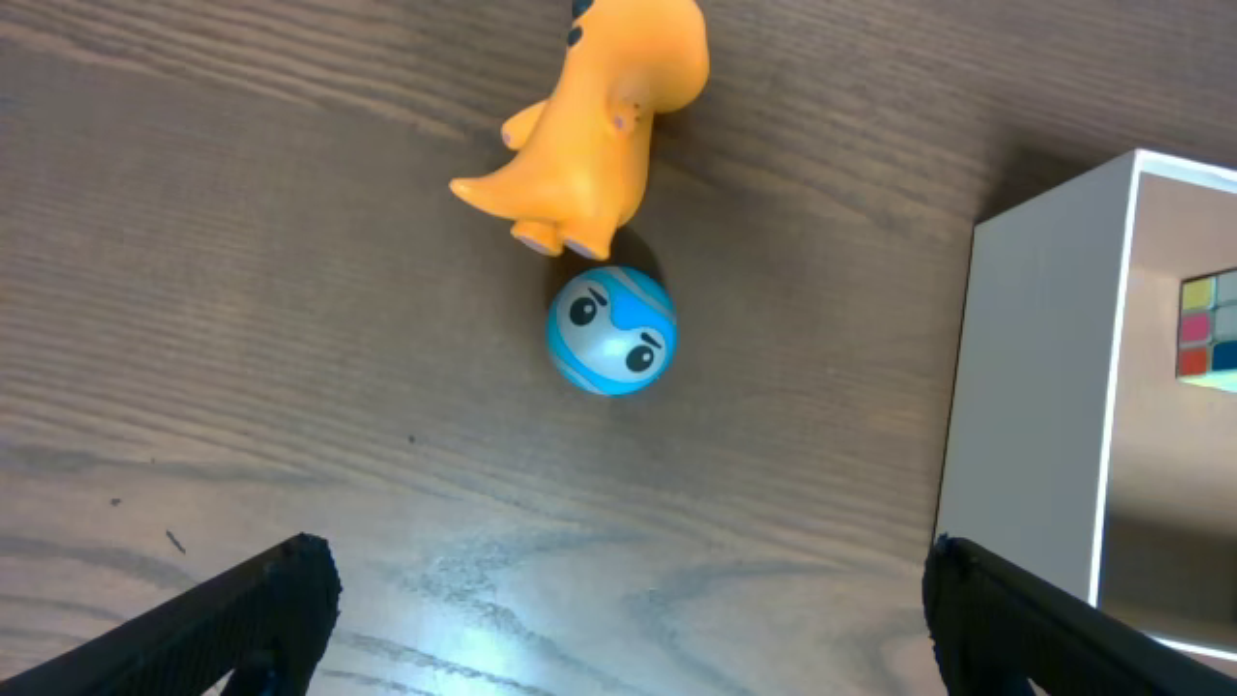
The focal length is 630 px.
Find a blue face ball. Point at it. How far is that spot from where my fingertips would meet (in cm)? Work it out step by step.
Where the fingertips would meet: pixel (616, 571), depth ≈ 9.5 cm
Blue face ball: pixel (611, 335), depth ≈ 25.9 cm
Ahead = object depth − fingertip depth = 25.9 − 9.5 = 16.4 cm
Right of the fingertips ≈ -0.4 cm
Down from the fingertips ≈ -3.9 cm
Distance = √(ahead² + right² + down²) = √(16.4² + (-0.4)² + (-3.9)²) = 16.9 cm
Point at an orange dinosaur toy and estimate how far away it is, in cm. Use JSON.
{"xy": [565, 190], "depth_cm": 26.8}
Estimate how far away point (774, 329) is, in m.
0.328
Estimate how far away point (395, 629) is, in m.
0.296
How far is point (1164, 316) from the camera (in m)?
0.345
